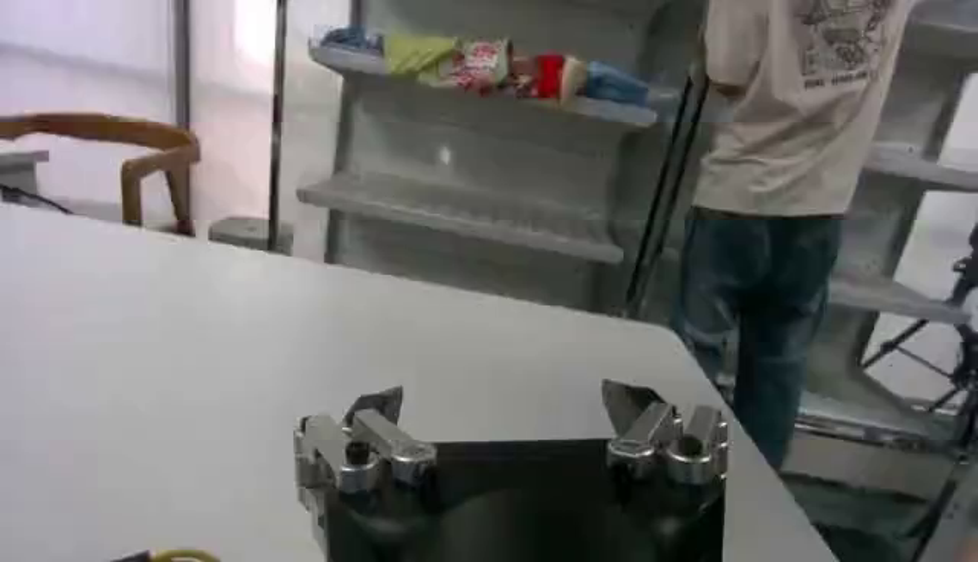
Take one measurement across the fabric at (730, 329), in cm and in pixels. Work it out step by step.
Actual size ≈ 31.8 cm
Opposite edges: (672, 321), (810, 341)
Size in pixels = √((810 - 672)² + (341 - 321)²) = 139 px
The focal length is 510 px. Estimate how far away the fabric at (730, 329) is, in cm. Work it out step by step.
Depth = focal length · actual size / size in pixels = 510 · 31.8 / 139 = 116.7 cm
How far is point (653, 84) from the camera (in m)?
1.358
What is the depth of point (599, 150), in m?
1.624
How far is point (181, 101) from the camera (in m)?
1.894
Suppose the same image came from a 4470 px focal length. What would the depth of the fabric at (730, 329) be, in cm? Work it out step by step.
Depth = focal length · actual size / size in pixels = 4470 · 31.8 / 139 = 1022.6 cm
